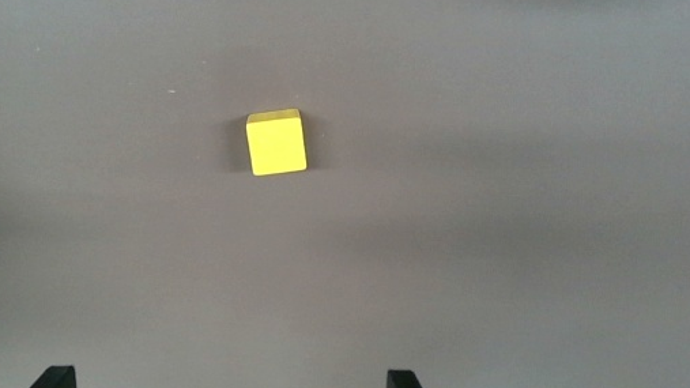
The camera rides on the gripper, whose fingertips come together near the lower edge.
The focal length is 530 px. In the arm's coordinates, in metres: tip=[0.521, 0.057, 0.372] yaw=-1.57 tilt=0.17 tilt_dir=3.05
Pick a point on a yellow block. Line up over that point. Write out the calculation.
Yellow block: pixel (275, 135)
Where the gripper would land: (261, 154)
Offset right in the image ≈ 0.013 m
Offset up in the image ≈ 0.017 m
Image right, in the arm's axes = (cos(yaw), sin(yaw)) = (cos(-1.57), sin(-1.57)) = (0.001, -1.000)
Image up, in the arm's axes = (-sin(yaw), cos(yaw)) = (1.000, 0.001)
Move = offset right × image right + offset up × image up = 0.013 × (0.001, -1.000) + 0.017 × (1.000, 0.001) = (0.017, -0.013) m
Goal = tip + move = (0.521, 0.057) + (0.017, -0.013) = (0.538, 0.044) m
Length of the move = √(0.017² + (-0.013)²) = 0.021 m
Lined up to begin with (within 0.02 m)? 0.021 ≥ 0.02, so no
